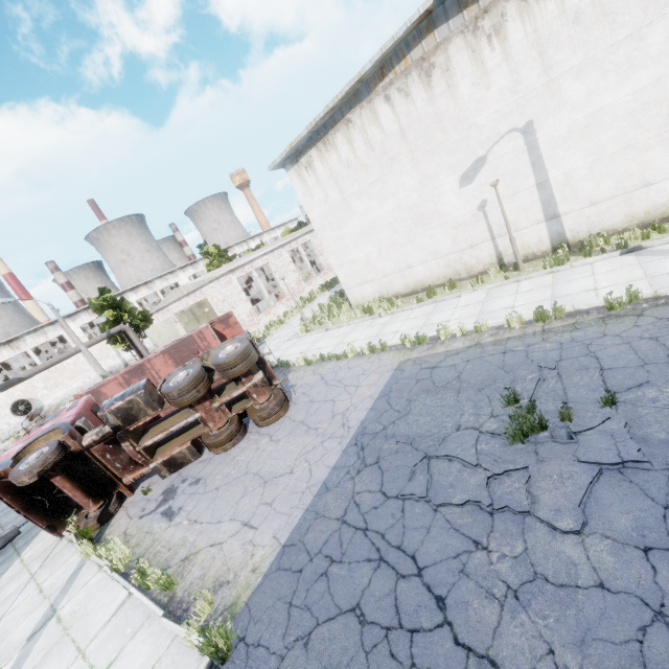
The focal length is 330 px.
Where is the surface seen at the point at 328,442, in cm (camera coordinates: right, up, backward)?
(-14, -266, -822)

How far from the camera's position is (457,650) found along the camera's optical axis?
3611mm

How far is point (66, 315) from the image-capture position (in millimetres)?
43625

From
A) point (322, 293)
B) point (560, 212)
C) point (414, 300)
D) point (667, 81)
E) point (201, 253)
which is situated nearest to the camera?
point (667, 81)

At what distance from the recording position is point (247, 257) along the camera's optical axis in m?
28.8

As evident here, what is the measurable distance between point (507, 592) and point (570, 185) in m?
12.0

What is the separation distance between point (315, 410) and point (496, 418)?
5.24 metres

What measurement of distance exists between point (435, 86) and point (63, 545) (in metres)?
18.7

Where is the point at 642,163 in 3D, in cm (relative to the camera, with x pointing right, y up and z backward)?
(912, 506, -991)

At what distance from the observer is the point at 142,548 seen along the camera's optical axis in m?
7.91

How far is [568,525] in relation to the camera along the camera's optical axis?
415 cm

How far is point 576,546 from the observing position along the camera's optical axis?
156 inches

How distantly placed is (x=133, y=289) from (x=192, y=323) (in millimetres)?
32921

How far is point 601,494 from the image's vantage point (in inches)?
170

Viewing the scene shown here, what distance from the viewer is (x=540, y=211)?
38.4 ft

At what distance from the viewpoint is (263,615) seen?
500 centimetres

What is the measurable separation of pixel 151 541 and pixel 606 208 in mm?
16207

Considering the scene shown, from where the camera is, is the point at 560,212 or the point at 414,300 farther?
the point at 414,300

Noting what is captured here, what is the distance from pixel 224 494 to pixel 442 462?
548 centimetres

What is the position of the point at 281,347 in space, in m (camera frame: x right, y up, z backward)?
(-2.91, -0.72, -18.44)

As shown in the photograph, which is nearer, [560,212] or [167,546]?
[167,546]

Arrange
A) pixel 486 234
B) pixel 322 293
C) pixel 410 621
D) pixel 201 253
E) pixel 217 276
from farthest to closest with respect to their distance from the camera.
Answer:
pixel 201 253, pixel 322 293, pixel 217 276, pixel 486 234, pixel 410 621

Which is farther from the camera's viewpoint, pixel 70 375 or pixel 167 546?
pixel 70 375
